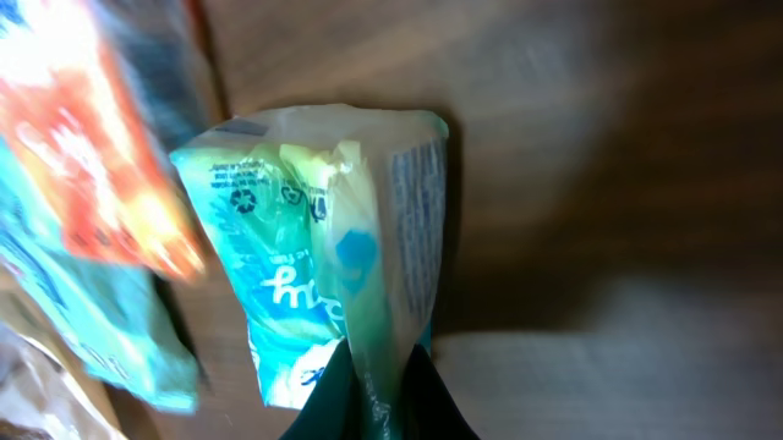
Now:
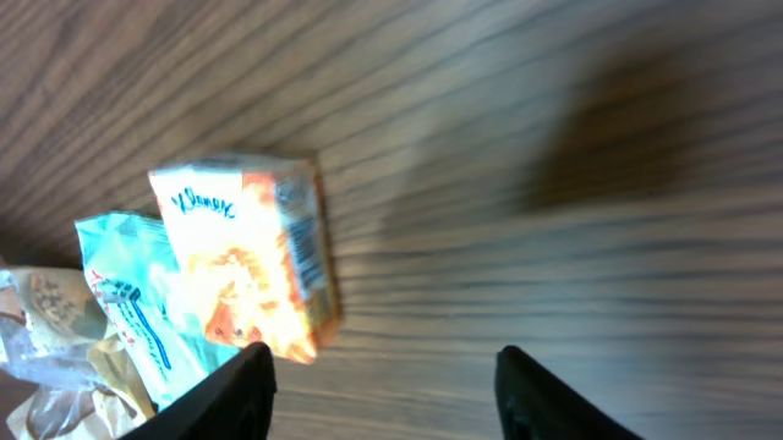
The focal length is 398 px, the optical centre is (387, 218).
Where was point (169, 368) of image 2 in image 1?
[64, 306]
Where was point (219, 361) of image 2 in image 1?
[116, 293]
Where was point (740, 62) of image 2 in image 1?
out of view
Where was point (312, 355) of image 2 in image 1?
[196, 263]
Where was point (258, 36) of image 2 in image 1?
out of view
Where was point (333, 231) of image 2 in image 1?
[230, 73]
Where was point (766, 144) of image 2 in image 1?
out of view
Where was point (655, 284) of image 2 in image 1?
out of view
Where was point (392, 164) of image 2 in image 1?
out of view
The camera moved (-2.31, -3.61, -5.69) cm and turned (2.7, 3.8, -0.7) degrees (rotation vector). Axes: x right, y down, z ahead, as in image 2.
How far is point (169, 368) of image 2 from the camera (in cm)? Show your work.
Match in image 1: (64, 306)
Lens distortion: small
Without the rotation = (64, 306) rotated by (-2.7, -3.8, 0.7) degrees = (12, 327)
Shift in x = 12 - 169 = -157 px
Pixels from centre = 12 - 387 = -375 px
Depth = (focal length * move right - pixels from centre * move ahead) / shift = (398 * (-2.31) - (-375) * (-5.69)) / (-157) = (-919.38 - 2133.75) / (-157) = -3053.13 / (-157) = 19.4 cm
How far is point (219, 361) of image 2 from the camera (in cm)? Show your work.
Match in image 1: (116, 293)
Lens distortion: small
Without the rotation = (116, 293) rotated by (-2.7, -3.8, 0.7) degrees = (71, 313)
Shift in x = 71 - 219 = -148 px
Pixels from centre = 71 - 387 = -316 px
Depth = (focal length * move right - pixels from centre * move ahead) / shift = (398 * (-2.31) - (-316) * (-5.69)) / (-148) = (-919.38 - 1798.04) / (-148) = -2717.42 / (-148) = 18.4 cm
